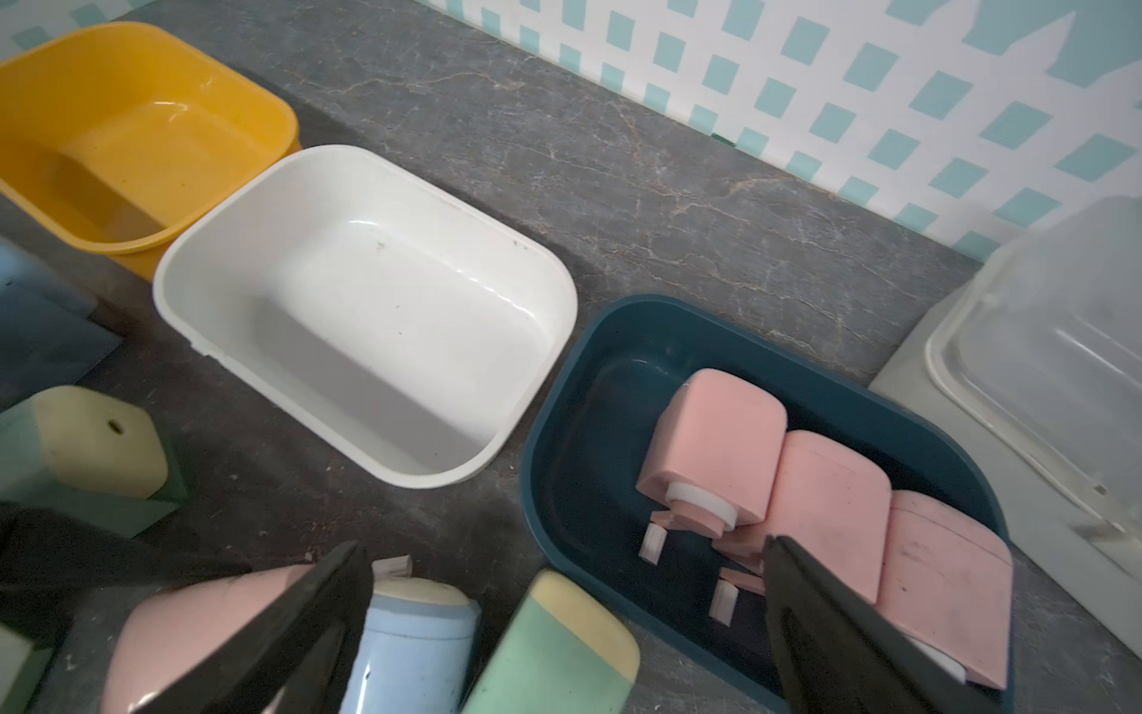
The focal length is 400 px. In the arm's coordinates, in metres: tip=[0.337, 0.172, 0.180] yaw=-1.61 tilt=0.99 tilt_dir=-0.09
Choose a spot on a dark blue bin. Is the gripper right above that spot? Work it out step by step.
Dark blue bin: pixel (617, 322)
Going straight down, the gripper lands at: (547, 583)
Gap right in the picture ~ 0.043 m
Gap up in the picture ~ 0.144 m
Picture right, in the arm's axes = (cos(yaw), sin(yaw)) = (cos(-1.61), sin(-1.61)) = (-0.039, -0.999)
Picture up, in the arm's axes = (-sin(yaw), cos(yaw)) = (0.999, -0.039)
Move = gap right * picture right + gap up * picture up = 0.043 * (-0.039, -0.999) + 0.144 * (0.999, -0.039) = (0.142, -0.049) m
Target = tip + move = (0.337, 0.172) + (0.142, -0.049) = (0.479, 0.123) m
Length of the move = sqrt(0.142**2 + (-0.049)**2) = 0.150 m
Lined up (within 0.02 m)? 0.150 >= 0.02, so no
